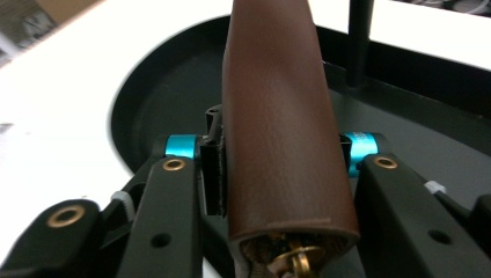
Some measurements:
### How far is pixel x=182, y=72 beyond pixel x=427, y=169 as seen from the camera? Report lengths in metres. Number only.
0.094

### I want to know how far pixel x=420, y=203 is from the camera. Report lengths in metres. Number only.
0.060

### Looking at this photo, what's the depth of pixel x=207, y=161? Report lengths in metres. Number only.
0.082

